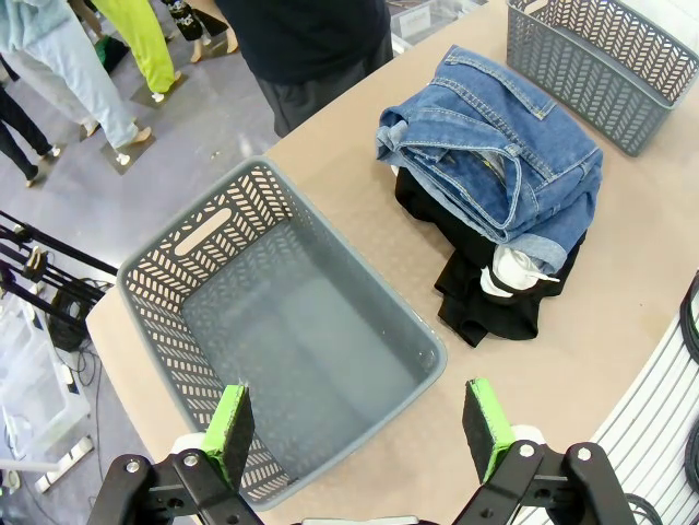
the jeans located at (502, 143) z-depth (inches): 13.6
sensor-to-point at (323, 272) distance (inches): 19.3
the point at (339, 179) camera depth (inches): 21.4
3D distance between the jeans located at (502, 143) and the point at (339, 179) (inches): 10.0
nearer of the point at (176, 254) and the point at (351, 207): point at (176, 254)
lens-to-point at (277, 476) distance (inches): 15.1
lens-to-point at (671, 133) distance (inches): 19.0
